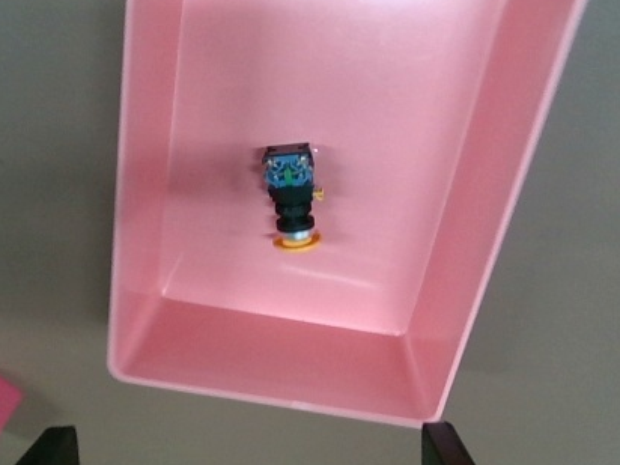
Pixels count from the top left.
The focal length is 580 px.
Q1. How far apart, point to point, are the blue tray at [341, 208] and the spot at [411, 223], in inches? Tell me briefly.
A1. I can't find the blue tray in this picture.

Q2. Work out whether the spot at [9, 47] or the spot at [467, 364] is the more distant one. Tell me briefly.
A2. Probably the spot at [467, 364].

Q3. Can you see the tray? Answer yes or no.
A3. Yes.

